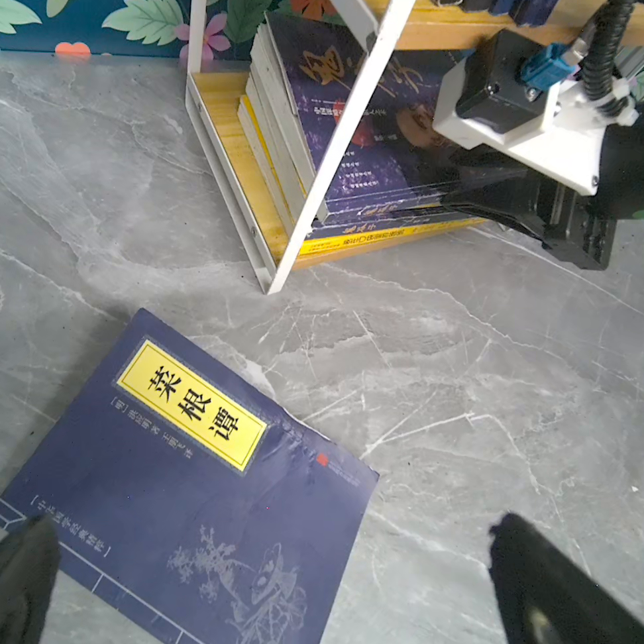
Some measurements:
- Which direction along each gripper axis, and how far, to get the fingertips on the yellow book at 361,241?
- 0.069 m to the right / 0.037 m down / 0.263 m forward
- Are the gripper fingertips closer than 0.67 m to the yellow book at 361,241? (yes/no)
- yes
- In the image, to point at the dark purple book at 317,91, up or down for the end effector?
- up
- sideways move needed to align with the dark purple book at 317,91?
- 0.032 m to the right
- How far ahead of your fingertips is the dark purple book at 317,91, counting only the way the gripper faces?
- roughly 0.279 m
